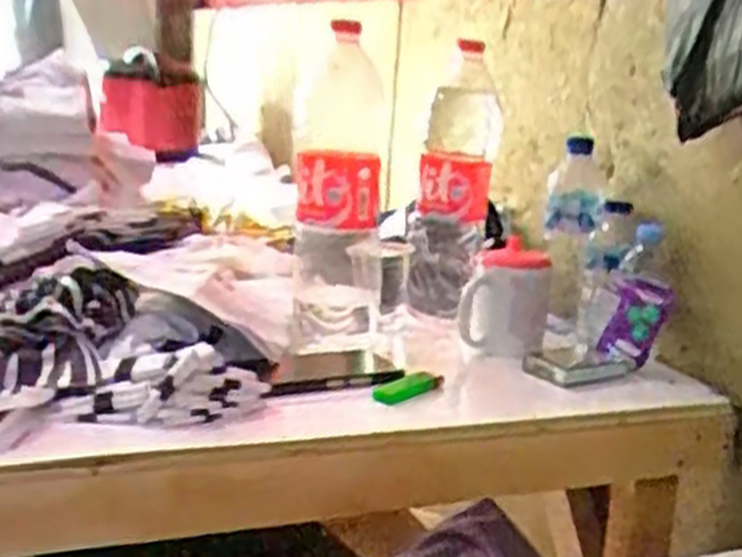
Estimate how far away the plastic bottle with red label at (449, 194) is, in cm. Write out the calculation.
Edges: (476, 39), (446, 317)
Physical span ≈ 31.7 cm
Span in pixels = √((476 - 446)² + (317 - 39)²) = 280 px
Focal length ≈ 960 px
Distance = focal length · physical span / span in pixels = 960 · 31.7 / 280 = 108.7 cm
